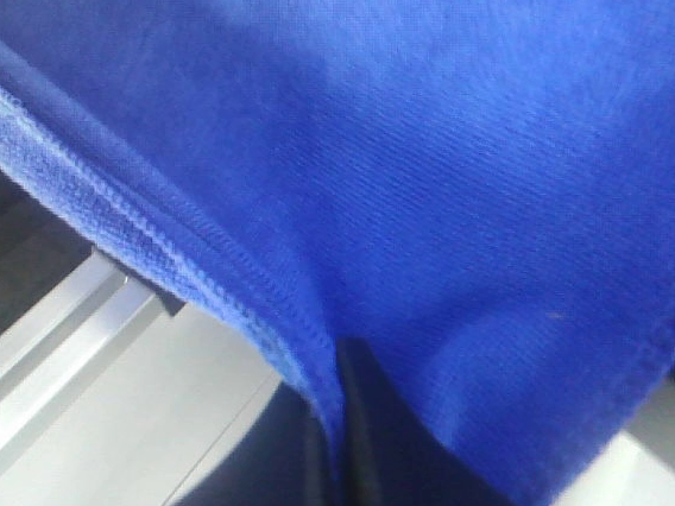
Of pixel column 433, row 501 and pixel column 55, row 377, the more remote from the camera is pixel column 55, row 377.
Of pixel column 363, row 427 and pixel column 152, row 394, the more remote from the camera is pixel column 152, row 394.
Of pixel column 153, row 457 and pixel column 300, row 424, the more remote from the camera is pixel column 153, row 457.
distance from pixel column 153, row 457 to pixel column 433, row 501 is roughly 10.4 inches
